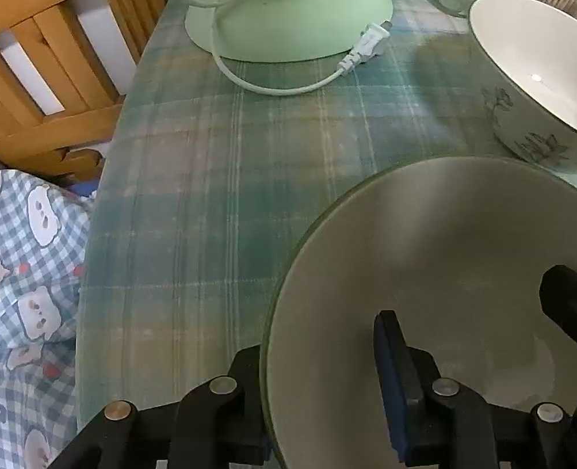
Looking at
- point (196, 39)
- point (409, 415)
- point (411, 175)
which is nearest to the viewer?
point (409, 415)

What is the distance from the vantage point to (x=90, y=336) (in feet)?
0.524

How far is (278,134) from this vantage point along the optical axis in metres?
0.197

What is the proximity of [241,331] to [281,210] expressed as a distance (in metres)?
0.063

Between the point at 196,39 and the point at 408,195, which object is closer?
the point at 408,195

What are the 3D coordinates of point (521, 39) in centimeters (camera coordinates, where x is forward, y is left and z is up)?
(15.7, -13.9, 12.1)

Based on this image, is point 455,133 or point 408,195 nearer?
point 408,195

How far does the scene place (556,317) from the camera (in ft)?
0.301

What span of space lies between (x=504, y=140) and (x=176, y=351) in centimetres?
19.7

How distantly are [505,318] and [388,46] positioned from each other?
0.659ft

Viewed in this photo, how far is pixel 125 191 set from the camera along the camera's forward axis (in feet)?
0.626

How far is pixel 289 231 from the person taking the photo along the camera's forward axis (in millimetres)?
174

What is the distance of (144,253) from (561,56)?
27.7cm

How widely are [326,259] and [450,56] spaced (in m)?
0.211

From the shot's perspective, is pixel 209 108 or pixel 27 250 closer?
pixel 209 108

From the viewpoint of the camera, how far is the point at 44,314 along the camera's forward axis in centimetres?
38.7

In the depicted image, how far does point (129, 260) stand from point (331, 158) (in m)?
0.122

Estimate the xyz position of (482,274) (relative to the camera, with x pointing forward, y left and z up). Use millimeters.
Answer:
(121, -74, -16)

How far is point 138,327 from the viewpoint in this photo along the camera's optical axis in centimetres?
16.0

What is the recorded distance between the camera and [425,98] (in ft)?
0.663

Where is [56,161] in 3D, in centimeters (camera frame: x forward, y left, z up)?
(56.6, 45.1, 13.5)

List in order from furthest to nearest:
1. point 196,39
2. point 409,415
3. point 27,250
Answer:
point 27,250 → point 196,39 → point 409,415

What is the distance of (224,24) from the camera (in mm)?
221
